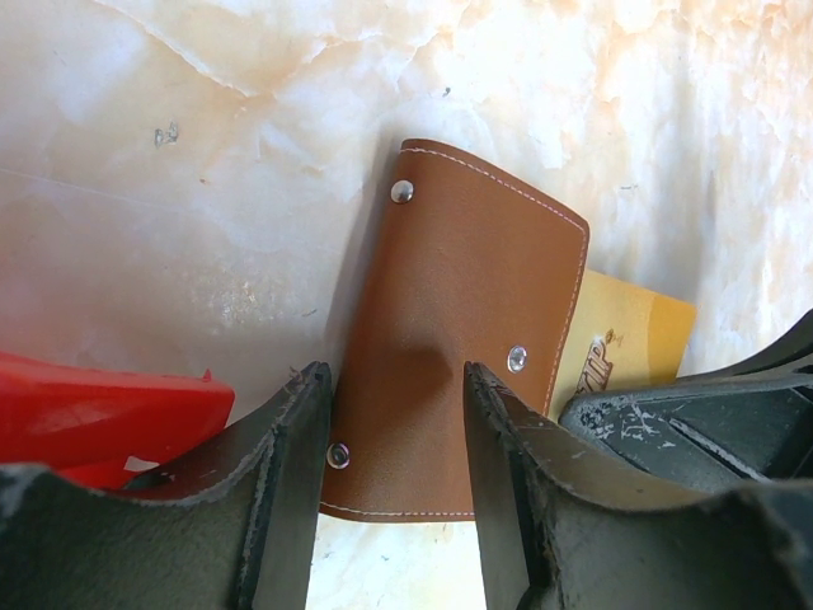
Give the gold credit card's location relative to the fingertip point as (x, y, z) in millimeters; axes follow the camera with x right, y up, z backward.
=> (82, 10, -40)
